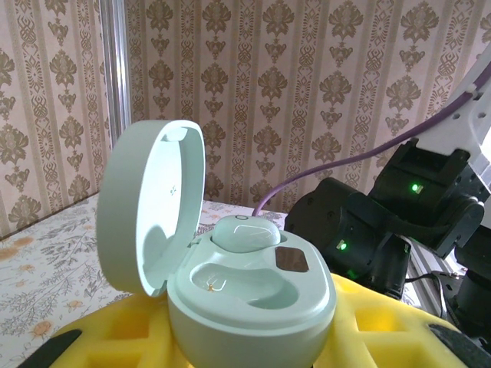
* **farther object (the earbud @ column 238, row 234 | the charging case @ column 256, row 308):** earbud
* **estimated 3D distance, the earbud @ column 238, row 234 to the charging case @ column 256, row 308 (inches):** 1.3
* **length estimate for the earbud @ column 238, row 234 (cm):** 2.0
